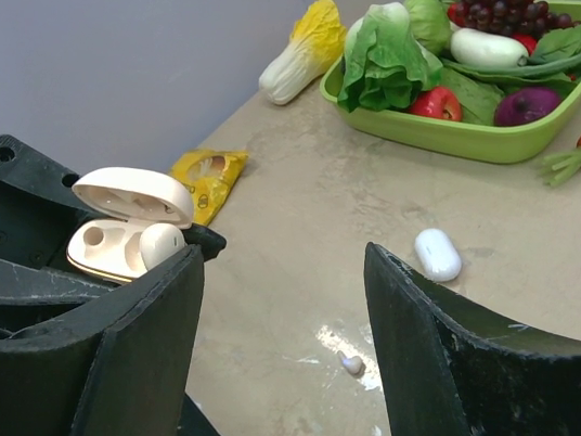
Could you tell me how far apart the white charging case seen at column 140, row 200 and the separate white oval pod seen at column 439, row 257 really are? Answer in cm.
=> 37.9 cm
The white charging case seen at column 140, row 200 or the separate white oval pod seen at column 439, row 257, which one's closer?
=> the white charging case
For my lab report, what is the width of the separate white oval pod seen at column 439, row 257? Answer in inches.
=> 1.5 in
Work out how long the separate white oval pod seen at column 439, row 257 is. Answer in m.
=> 0.063 m
